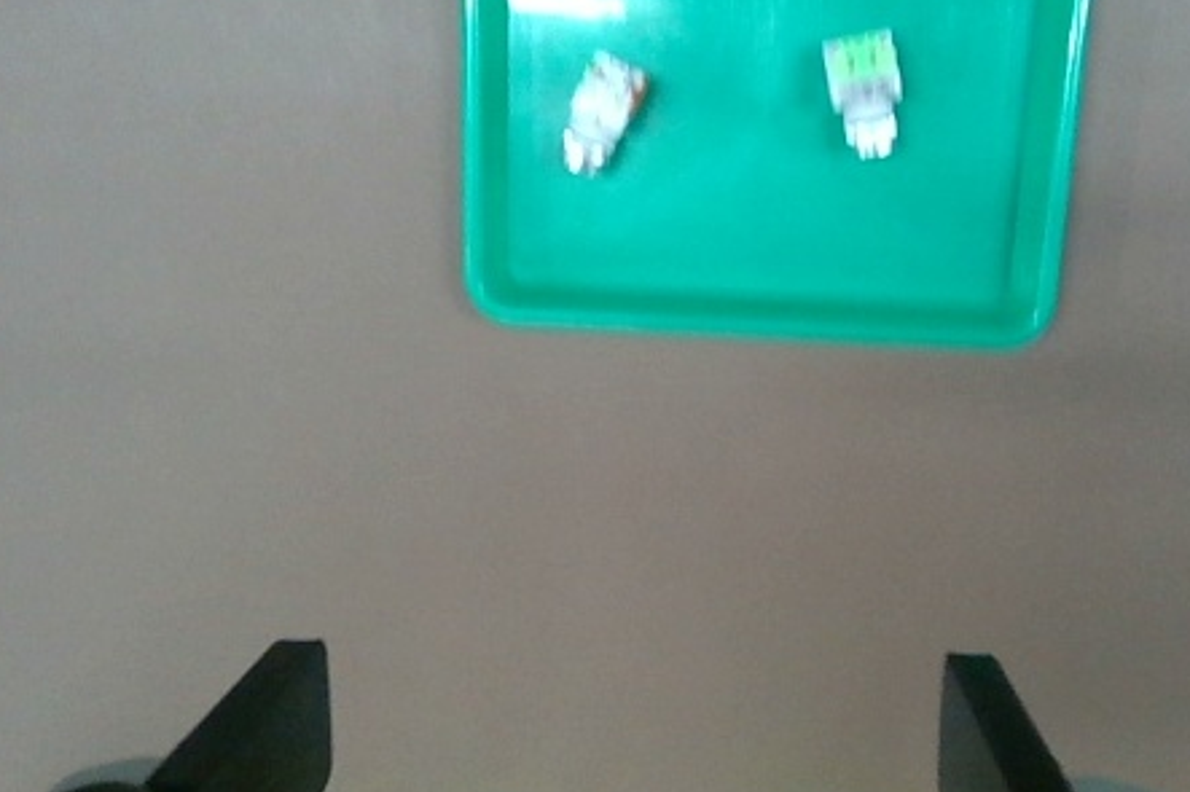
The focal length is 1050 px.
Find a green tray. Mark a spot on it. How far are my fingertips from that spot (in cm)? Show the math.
Where the fingertips would meet: at (636, 713), depth ≈ 16.4 cm
Green tray: at (774, 269), depth ≈ 61.5 cm
Forward = object depth − fingertip depth = 61.5 − 16.4 = 45.1 cm
Right of the fingertips ≈ 5.3 cm
Down from the fingertips ≈ -9.2 cm
Straight-line distance = √(forward² + right² + down²) = √(45.1² + 5.3² + (-9.2)²) = 46.3 cm
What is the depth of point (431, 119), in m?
0.601
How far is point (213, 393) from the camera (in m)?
0.643
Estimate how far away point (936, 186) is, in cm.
60.1
